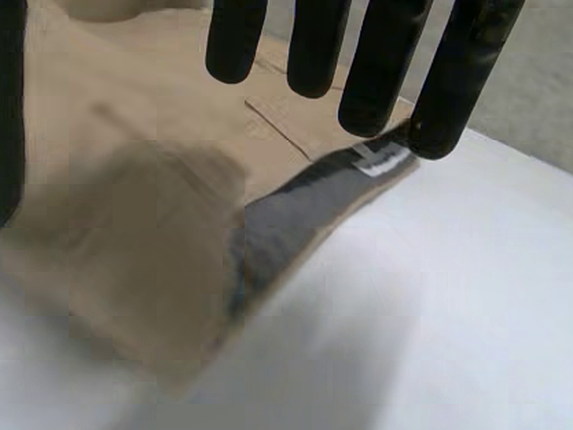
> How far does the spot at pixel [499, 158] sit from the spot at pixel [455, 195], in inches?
5.6 in
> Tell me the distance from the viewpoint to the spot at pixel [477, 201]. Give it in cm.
47.3 cm
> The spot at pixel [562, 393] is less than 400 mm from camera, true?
Yes
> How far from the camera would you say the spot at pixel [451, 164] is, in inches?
20.6 in
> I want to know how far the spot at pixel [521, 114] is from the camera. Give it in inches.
24.0 in
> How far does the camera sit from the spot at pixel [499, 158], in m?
0.577 m
